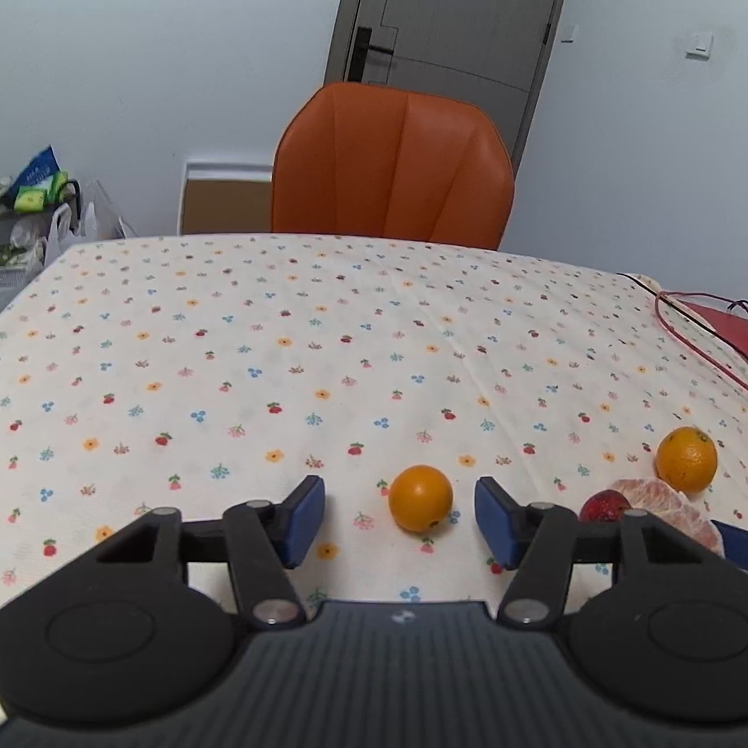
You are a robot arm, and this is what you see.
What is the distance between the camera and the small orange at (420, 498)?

~15.7 centimeters

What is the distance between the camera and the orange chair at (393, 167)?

~82.8 centimeters

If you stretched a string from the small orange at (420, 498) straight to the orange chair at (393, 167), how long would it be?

~83.9 centimeters

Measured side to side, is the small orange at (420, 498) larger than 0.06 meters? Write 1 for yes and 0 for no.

0

